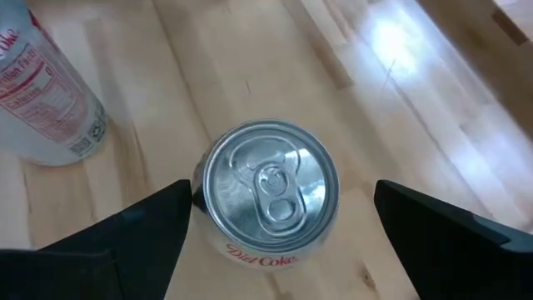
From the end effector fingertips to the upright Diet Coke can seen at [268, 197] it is 1.1 centimetres.
